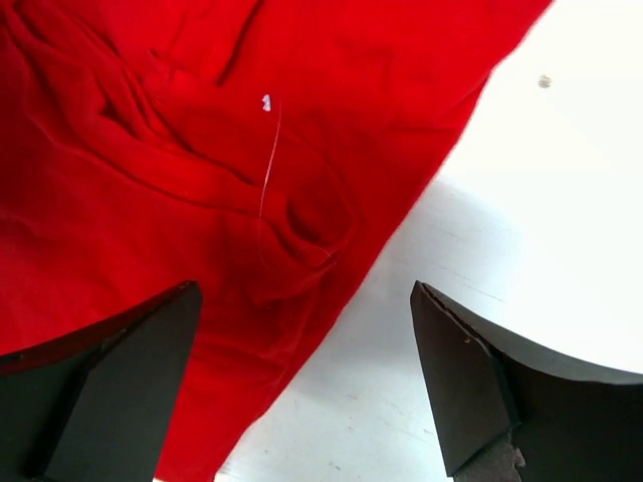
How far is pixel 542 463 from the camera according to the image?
0.067 m

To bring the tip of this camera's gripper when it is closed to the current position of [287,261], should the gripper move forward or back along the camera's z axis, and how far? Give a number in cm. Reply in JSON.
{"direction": "forward", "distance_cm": 3.8}

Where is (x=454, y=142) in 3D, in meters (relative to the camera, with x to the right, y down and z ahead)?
(0.056, -0.045, 0.167)

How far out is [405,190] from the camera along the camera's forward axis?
176mm

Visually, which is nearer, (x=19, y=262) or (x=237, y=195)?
(x=237, y=195)

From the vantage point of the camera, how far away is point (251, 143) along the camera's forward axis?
174 millimetres

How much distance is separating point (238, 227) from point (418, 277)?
0.300ft

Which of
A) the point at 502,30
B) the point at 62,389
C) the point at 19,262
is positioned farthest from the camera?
the point at 19,262

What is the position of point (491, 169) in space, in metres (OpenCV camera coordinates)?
(0.077, -0.035, 0.177)

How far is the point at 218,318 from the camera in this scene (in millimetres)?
204

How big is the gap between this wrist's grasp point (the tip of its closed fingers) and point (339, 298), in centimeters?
5.1

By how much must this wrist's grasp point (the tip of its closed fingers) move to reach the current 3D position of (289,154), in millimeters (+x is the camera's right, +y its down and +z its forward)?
(-8, -58, 24)

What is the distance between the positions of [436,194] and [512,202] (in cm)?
3.5

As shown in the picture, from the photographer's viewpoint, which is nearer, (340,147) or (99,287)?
(340,147)

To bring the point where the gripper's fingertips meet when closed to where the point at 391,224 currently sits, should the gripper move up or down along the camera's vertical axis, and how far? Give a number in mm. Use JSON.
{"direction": "up", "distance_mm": 27}

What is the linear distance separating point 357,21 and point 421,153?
0.191ft

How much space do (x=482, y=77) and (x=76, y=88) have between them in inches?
6.83

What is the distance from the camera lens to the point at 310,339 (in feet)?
0.682

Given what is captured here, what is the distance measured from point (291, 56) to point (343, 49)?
21mm

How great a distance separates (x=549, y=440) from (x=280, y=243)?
140mm

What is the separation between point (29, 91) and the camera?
17.5cm

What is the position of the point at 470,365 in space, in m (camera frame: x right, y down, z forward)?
(0.035, 0.028, 0.093)

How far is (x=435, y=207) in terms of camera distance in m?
0.185

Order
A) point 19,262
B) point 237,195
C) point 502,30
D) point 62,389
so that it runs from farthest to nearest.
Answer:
point 19,262 → point 237,195 → point 502,30 → point 62,389

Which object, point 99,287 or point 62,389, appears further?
point 99,287

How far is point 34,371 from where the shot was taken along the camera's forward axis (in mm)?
64

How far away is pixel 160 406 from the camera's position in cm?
11.3
